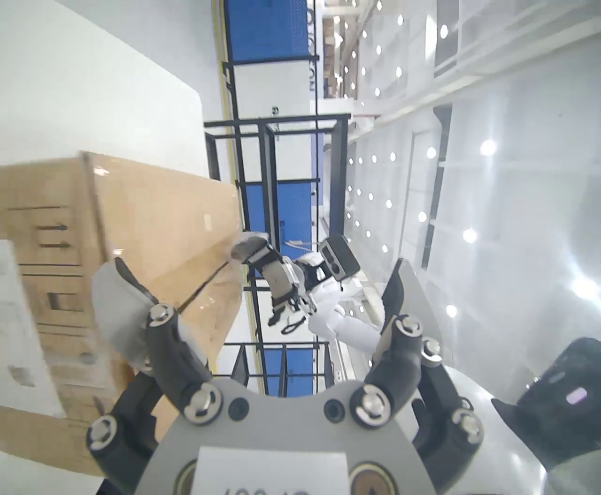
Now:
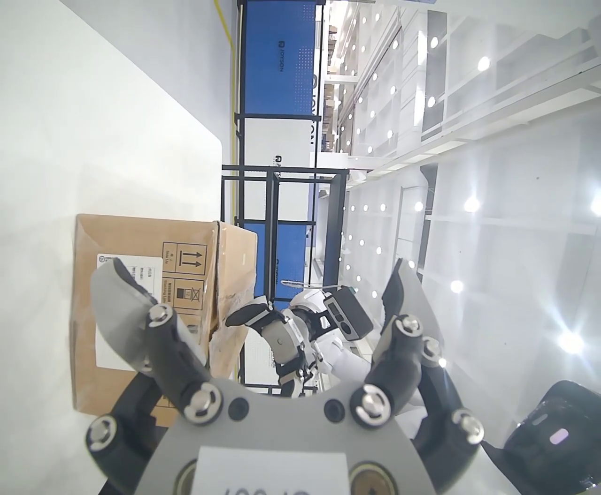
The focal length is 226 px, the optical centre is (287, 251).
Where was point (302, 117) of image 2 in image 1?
[297, 58]
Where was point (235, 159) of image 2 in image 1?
[228, 115]
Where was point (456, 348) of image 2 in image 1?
[466, 296]
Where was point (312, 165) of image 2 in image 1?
[311, 114]
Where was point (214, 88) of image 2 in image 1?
[195, 35]
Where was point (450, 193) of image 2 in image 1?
[466, 136]
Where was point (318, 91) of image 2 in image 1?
[314, 28]
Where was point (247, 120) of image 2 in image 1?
[236, 68]
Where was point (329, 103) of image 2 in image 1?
[329, 41]
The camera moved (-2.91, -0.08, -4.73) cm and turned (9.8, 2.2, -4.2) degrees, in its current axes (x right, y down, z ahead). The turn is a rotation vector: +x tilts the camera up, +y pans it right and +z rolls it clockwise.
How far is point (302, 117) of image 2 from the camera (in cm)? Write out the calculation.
Match in image 1: (297, 58)
Lens distortion: too large to triangulate
Depth ~ 286.4 cm
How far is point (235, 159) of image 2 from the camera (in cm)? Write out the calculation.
Match in image 1: (228, 115)
Lens distortion: small
Without the rotation = (228, 115) rotated by (-9.8, -2.2, 4.2) degrees = (232, 158)
Parallax in x = 232 - 235 = -3 px, too small to triangulate
Depth ~ 293.6 cm
